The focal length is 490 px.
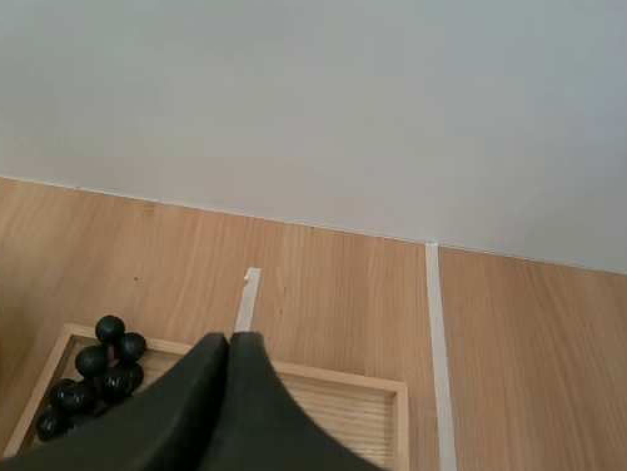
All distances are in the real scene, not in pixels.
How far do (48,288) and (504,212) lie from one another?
39.9 centimetres

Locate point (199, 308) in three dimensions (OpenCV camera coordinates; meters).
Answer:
(-0.096, 0.061, 0.406)

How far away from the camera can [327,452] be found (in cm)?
6.3

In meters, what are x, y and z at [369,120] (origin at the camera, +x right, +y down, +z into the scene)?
(0.042, -0.087, 0.369)

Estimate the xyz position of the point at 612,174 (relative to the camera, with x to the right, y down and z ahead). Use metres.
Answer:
(0.235, -0.048, 0.391)

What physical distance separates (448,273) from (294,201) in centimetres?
15.9

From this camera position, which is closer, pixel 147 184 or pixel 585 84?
pixel 585 84

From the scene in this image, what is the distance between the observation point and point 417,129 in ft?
1.22

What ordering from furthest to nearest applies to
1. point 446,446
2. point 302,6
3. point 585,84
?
point 446,446 > point 585,84 > point 302,6

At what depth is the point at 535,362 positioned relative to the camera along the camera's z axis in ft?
1.37

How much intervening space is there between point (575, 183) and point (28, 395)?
1.487 feet

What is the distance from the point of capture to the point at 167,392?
0.261ft

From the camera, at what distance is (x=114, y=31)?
0.33m

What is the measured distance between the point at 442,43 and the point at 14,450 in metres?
0.38

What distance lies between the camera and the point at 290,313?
1.358 feet

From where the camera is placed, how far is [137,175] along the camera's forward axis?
0.44 m

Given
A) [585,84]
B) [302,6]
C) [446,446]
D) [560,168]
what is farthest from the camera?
[560,168]

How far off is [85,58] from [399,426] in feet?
1.15

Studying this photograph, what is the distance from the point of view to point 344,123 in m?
0.37

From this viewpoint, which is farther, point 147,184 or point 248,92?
point 147,184

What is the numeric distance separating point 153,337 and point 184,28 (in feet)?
0.77

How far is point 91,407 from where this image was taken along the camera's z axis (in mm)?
306

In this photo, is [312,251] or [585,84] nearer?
[585,84]
